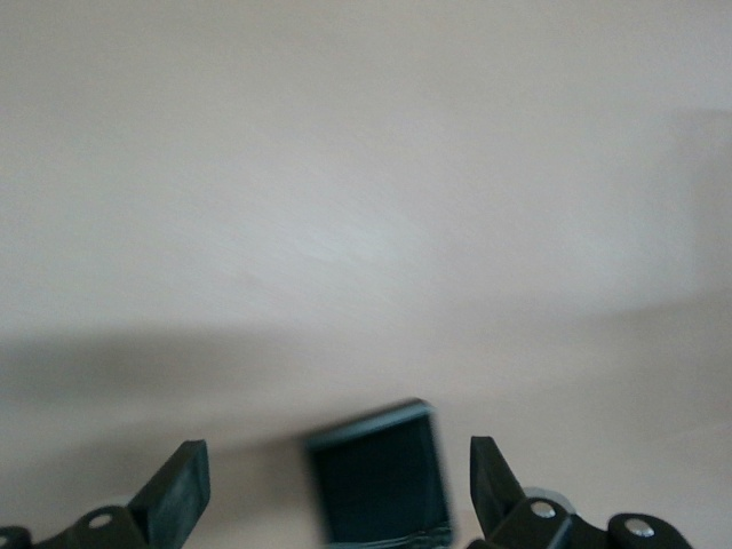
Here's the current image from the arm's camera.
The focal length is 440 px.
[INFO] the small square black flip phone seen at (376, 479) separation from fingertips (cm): 9
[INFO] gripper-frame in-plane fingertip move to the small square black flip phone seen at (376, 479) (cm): right: 1; down: 5
